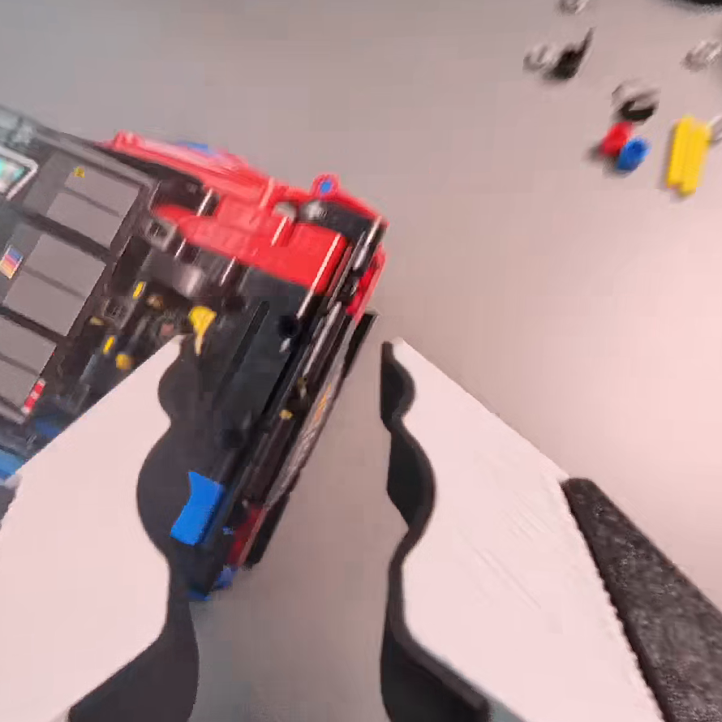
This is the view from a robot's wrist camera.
distance from camera to point [68, 498]? Answer in cm. Roughly is fine. Digits only.
=> 8
Say the depth of point [182, 552]. Answer in cm. Roughly is fine. Digits only.
=> 15
Is point [264, 424] farther from the camera than point [514, 637]? Answer yes or no.
=> Yes
Tell me the distance from the camera to point [537, 674]. Answer in cm. Roughly is fine. Digits only.
=> 7
Checking: how far is point [68, 498] from point [182, 552]? Answer in cm. Roughly is fine. Digits only.
=> 7
From the camera, how far is point [440, 39]? Answer in cm. Roughly is fine. Digits only.
=> 25
